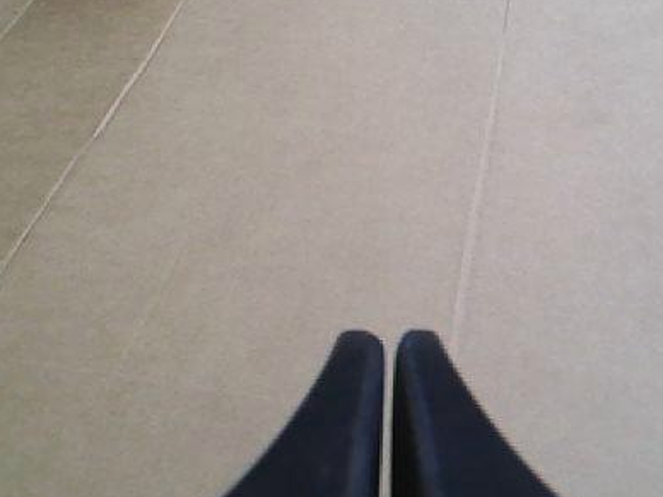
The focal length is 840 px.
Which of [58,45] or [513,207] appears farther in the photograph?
[58,45]

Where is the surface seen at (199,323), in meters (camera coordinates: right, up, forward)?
(-0.050, -0.028, 0.328)

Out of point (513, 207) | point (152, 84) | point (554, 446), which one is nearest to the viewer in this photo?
point (554, 446)

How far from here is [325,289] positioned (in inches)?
13.14

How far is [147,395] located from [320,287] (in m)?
0.074

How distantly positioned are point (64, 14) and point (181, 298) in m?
0.221

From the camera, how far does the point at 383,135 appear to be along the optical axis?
1.274 ft

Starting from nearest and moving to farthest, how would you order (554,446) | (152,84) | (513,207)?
(554,446) → (513,207) → (152,84)

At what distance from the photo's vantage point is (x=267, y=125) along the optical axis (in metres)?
0.399

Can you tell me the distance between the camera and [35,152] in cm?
39.9

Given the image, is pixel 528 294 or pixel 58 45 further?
pixel 58 45

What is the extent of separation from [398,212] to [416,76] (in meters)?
0.092

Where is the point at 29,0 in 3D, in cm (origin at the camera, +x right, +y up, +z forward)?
(-17.2, 14.2, 48.3)

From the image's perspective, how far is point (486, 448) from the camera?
3.50 inches

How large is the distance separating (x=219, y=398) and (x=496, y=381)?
0.098m

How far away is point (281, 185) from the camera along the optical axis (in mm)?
373

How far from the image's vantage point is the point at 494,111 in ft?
1.290

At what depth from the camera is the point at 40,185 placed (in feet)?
1.261

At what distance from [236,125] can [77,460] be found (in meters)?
0.170

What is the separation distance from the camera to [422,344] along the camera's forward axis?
116 millimetres

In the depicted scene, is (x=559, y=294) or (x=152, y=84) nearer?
(x=559, y=294)

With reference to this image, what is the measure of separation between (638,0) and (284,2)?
0.635 ft

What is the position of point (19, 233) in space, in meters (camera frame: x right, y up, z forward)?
(-0.131, 0.007, 0.366)
